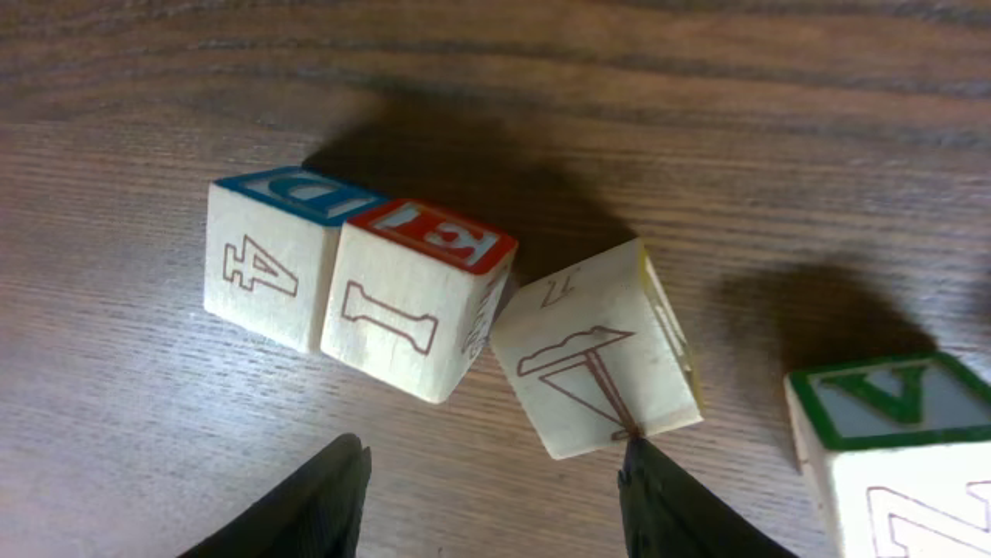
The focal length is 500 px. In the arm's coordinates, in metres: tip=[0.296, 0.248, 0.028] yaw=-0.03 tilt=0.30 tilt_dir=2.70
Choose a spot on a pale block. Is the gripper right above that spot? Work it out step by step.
Pale block: pixel (421, 270)
Going straight down, the gripper lands at: (531, 369)
Error right in the image ~ -0.015 m
Error up in the image ~ 0.035 m
Image right, in the arm's axes = (cos(yaw), sin(yaw)) = (cos(-0.03), sin(-0.03)) = (1.000, -0.030)
Image up, in the arm's axes = (-sin(yaw), cos(yaw)) = (0.030, 1.000)
Move = error right * image right + error up * image up = -0.015 * (1.000, -0.030) + 0.035 * (0.030, 1.000) = (-0.014, 0.035) m
Target = tip + move = (0.296, 0.248) + (-0.014, 0.035) = (0.282, 0.283) m
Length of the move = sqrt((-0.014)**2 + 0.035**2) = 0.038 m
Lined up (within 0.02 m)? 0.038 >= 0.02, so no
